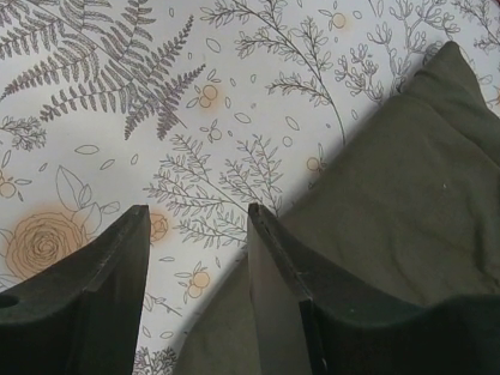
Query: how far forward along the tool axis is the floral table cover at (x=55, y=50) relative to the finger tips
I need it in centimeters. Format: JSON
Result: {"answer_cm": 11.9}
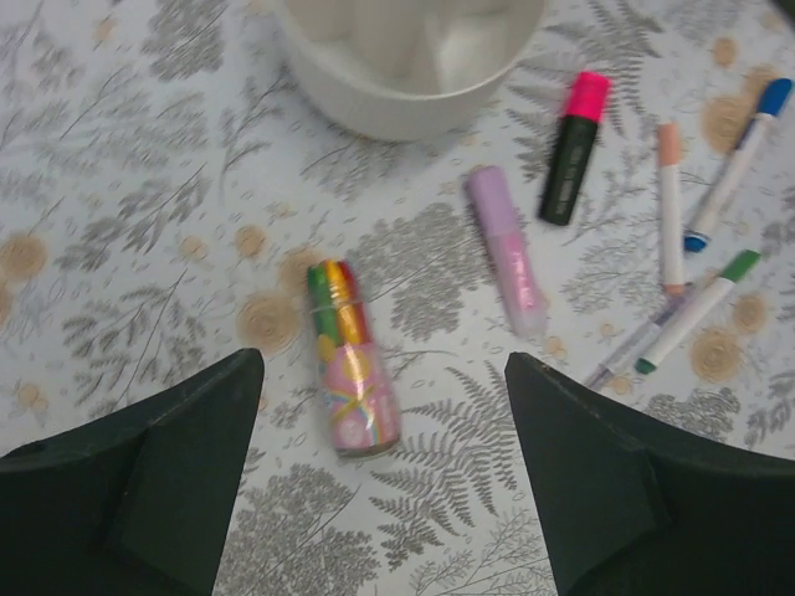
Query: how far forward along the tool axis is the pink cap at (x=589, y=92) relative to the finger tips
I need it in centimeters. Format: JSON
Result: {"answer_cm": 24.1}
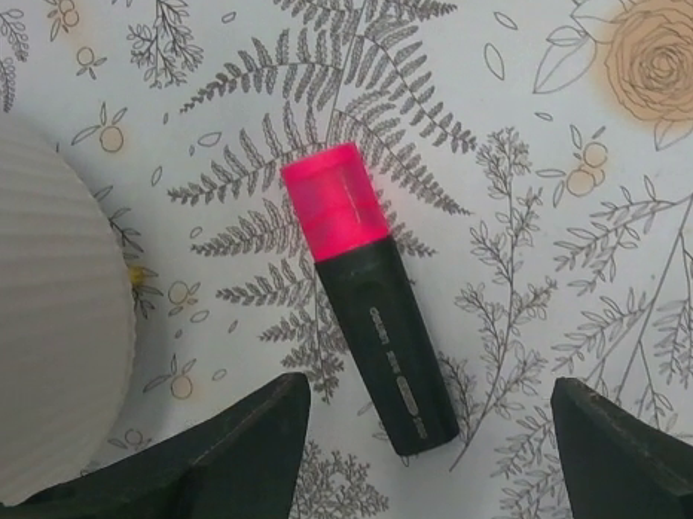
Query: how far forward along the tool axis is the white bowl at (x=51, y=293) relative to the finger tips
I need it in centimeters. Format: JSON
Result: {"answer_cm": 1.3}
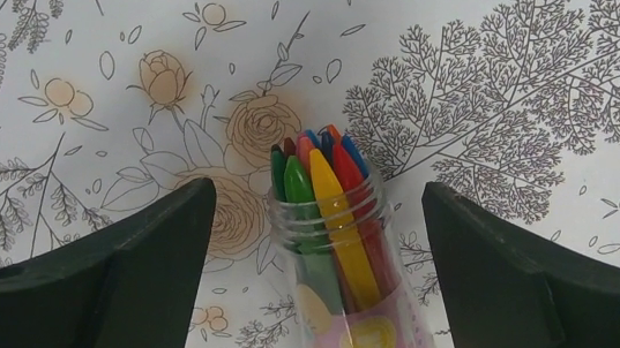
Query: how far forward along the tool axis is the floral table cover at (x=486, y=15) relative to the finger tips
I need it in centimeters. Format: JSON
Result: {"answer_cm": 4.5}
